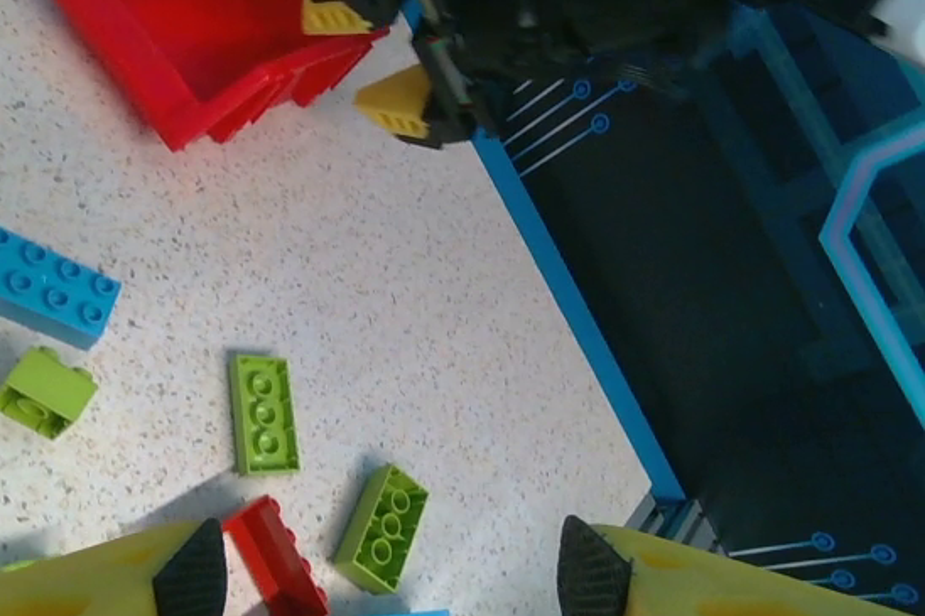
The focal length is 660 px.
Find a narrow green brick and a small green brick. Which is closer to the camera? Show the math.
Narrow green brick: pixel (375, 549), depth ≈ 36.1 cm
Small green brick: pixel (44, 394), depth ≈ 26.6 cm
Comparison: 26.6 < 36.1
Closer: small green brick
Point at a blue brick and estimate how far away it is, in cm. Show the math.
Pixel: (7, 275)
Endpoints: (19, 323), (52, 252)
Span in the image = √((52 - 19)² + (323 - 252)²) = 78 px
Physical span ≈ 3.5 cm
Distance from the camera = focal length · physical span / span in the image = 660 · 3.5 / 78 = 29.6 cm
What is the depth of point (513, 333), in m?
0.548
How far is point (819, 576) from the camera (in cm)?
58.5
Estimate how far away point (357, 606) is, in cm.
35.4
